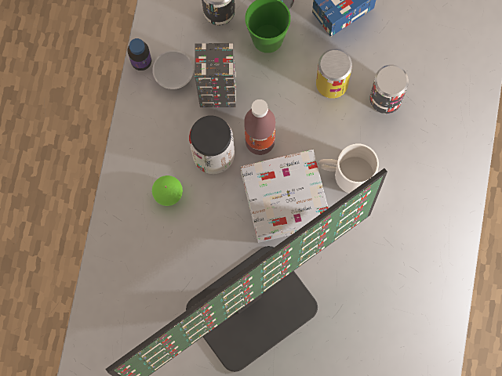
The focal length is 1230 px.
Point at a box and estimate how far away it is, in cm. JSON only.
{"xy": [283, 193], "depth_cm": 239.7}
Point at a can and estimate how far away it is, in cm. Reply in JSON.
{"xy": [388, 88], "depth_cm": 238.8}
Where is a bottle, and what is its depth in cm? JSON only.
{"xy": [139, 54], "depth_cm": 245.5}
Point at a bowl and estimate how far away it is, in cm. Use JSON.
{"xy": [172, 70], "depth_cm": 252.6}
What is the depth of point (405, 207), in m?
2.458
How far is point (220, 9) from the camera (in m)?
2.460
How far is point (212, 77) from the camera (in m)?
2.322
